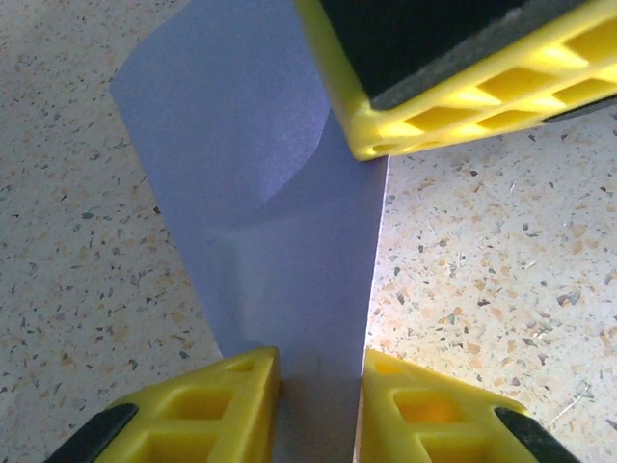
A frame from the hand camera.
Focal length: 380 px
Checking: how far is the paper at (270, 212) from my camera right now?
It's about 11.5 cm away.
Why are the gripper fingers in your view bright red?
They aren't red; the gripper fingers are yellow with black parts.
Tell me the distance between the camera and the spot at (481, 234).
11.0 cm from the camera.
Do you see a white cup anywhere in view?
No, there's no cup.
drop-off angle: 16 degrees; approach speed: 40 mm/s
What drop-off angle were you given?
16 degrees
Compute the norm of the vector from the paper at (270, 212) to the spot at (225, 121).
Straight line: 4.2 cm.
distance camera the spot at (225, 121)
Somewhere near 13.4 cm.
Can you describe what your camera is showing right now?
A bluish-purple sheet that looks like paper lies over a pale speckled surface, with yellow and black gripper parts around it.
